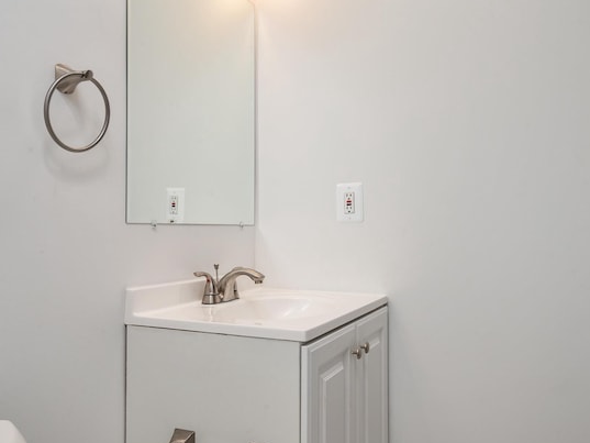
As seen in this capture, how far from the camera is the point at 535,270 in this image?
4.29 ft

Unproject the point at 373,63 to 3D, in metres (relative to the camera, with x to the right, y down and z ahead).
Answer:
(0.26, -0.53, 1.54)

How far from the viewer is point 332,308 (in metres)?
1.29

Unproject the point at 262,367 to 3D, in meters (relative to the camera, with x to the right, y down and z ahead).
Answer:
(-0.07, 0.32, 0.98)

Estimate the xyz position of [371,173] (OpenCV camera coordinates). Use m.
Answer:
(0.26, -0.16, 1.53)

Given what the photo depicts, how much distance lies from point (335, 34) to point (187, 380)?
1218 millimetres

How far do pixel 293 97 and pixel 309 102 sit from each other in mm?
69

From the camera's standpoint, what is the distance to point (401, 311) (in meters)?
1.47

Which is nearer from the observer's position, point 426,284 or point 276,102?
point 426,284

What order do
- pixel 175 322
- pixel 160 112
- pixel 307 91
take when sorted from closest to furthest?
1. pixel 175 322
2. pixel 160 112
3. pixel 307 91

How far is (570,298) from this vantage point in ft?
4.15

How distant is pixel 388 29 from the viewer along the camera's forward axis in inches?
60.2

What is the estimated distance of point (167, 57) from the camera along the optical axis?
4.56 feet

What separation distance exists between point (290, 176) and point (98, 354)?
0.87 metres

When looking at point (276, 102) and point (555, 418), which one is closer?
point (555, 418)

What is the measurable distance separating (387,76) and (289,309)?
0.83 meters

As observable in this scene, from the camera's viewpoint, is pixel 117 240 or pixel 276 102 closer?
pixel 117 240

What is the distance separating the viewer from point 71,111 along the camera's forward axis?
42.1 inches

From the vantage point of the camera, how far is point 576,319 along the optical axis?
1.26 m

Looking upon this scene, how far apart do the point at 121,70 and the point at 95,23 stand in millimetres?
120

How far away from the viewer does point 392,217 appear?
1498 millimetres

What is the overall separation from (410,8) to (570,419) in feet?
4.37

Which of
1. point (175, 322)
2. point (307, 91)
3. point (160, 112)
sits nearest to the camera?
point (175, 322)
